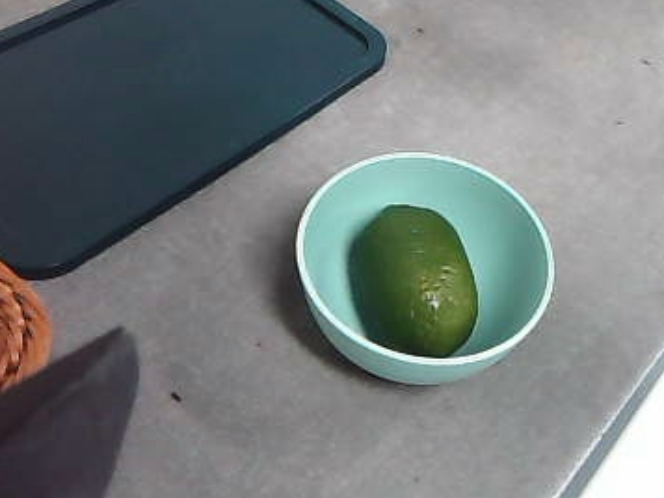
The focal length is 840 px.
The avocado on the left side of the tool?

yes

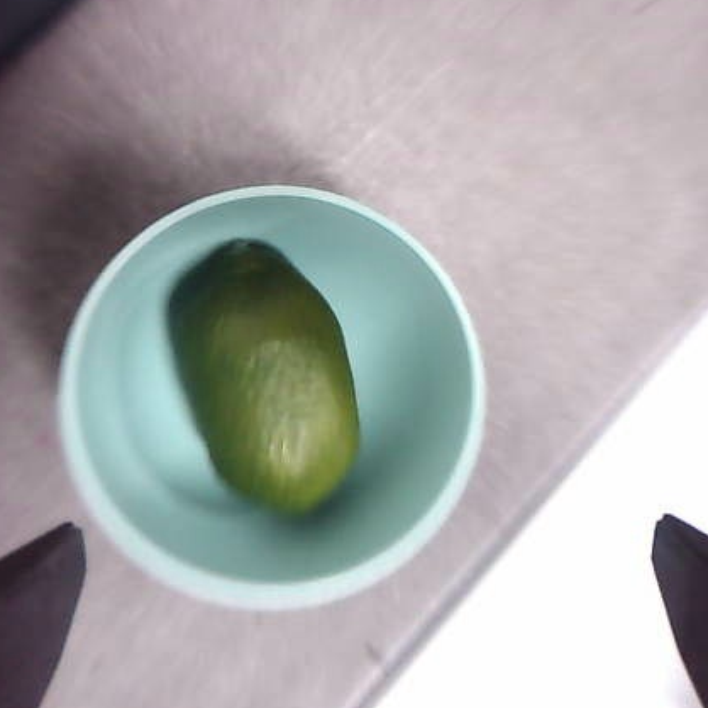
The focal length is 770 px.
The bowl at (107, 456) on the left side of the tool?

yes

